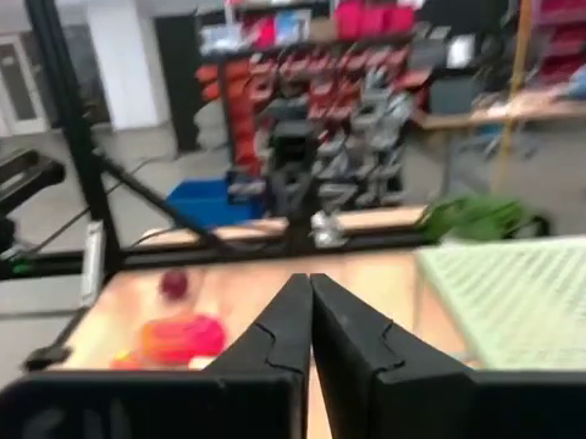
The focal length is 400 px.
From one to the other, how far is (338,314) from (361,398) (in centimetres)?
2.0

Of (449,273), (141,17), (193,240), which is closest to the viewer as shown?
(449,273)

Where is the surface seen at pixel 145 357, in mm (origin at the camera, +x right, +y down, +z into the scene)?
(-197, 185, 513)

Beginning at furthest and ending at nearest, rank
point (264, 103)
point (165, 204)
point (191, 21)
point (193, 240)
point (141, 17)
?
point (141, 17), point (191, 21), point (264, 103), point (193, 240), point (165, 204)

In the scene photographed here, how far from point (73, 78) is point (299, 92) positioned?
1739mm

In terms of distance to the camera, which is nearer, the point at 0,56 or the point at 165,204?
the point at 165,204

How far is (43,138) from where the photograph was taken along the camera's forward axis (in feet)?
15.197

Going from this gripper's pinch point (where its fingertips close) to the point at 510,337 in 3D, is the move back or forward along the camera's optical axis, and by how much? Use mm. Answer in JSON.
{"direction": "forward", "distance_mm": 189}

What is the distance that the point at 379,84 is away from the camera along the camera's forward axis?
2177mm

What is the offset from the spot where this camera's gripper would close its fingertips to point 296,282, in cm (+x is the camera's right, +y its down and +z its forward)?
(-0.3, -0.4, -1.0)

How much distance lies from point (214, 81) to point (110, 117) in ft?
9.742

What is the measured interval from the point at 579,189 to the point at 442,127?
1668 mm

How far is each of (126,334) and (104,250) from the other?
20.6 centimetres

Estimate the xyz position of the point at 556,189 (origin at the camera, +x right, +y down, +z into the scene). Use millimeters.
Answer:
(2013, -228, 3150)

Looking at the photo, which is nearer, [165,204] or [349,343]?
[349,343]

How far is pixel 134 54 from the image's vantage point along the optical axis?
4614 millimetres

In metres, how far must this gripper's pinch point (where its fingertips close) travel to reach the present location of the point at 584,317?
0.303

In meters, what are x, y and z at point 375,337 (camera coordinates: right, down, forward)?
(0.014, 0.020, 0.069)

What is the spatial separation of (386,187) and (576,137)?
10.410ft

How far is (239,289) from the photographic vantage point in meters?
0.655

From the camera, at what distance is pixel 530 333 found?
30.1 cm

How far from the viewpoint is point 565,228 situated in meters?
2.588

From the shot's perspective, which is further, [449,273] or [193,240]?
[193,240]

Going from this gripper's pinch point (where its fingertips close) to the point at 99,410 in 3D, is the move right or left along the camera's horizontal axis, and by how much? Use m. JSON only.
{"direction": "left", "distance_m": 0.021}

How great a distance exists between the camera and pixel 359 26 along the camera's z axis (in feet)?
6.746

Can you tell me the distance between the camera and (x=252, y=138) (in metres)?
2.637

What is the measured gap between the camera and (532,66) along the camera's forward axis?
356.8 cm
